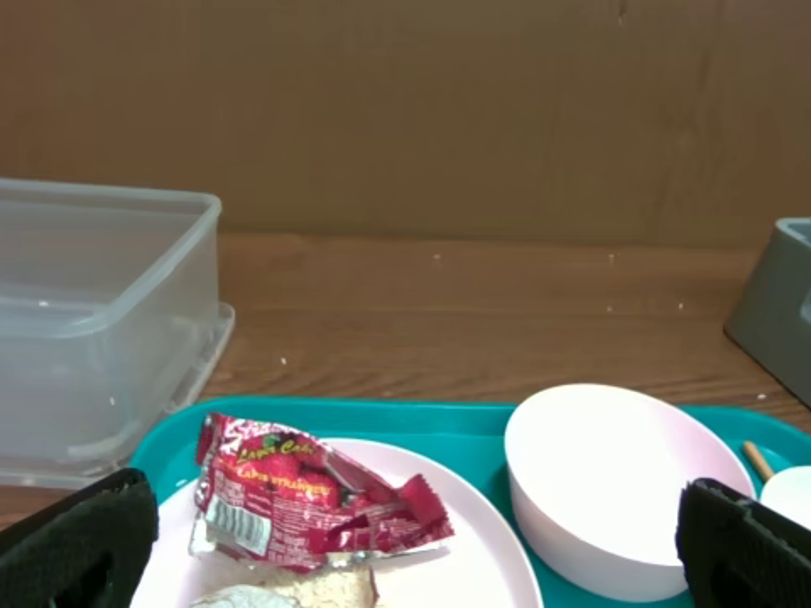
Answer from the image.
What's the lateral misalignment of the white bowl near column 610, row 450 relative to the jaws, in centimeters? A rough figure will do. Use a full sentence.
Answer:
For the fingers to line up with the white bowl near column 610, row 450, the hand should shift 11 cm to the right.
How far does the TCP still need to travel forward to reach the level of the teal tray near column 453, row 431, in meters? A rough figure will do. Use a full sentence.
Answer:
In the gripper's forward direction, the gap from the tips to the teal tray near column 453, row 431 measures 0.21 m.
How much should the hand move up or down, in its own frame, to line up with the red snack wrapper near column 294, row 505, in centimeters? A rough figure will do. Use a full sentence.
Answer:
The up/down offset of the red snack wrapper near column 294, row 505 from the tool axis, in gripper coordinates, is 13 cm down.
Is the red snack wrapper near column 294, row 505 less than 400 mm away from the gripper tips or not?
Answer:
yes
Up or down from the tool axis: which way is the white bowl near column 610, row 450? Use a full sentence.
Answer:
To aim directly at the white bowl near column 610, row 450, the end effector must shift, in its own frame, down.
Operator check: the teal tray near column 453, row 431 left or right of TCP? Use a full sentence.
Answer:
To bring the tool in line with the teal tray near column 453, row 431, nudge it right.
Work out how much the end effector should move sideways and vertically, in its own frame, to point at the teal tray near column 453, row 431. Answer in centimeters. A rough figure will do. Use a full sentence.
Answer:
The in-plane displacement from the gripper axis to the teal tray near column 453, row 431 amounts to 2 cm to the right and 15 cm down.
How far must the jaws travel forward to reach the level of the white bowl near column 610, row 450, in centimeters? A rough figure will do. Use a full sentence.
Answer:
To be level with the white bowl near column 610, row 450, the gripper must still advance 18 cm.
